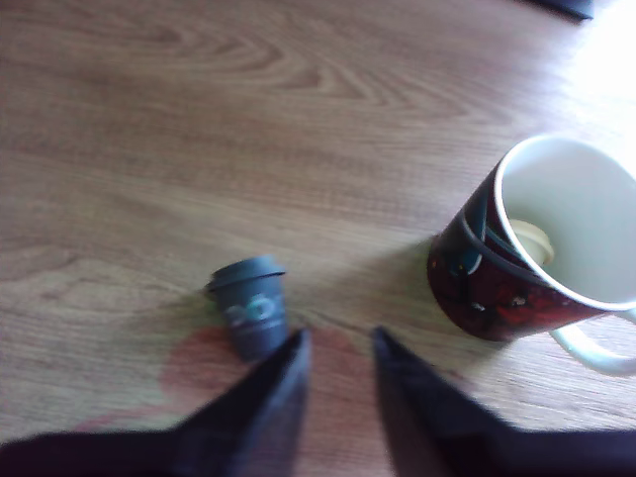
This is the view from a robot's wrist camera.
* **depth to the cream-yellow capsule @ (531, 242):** 25.8 cm
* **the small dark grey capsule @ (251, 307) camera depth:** 19.6 cm
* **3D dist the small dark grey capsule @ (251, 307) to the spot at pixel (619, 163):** 17.9 cm
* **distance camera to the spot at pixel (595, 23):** 40.5 cm
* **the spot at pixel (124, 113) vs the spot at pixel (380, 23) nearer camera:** The spot at pixel (124, 113)
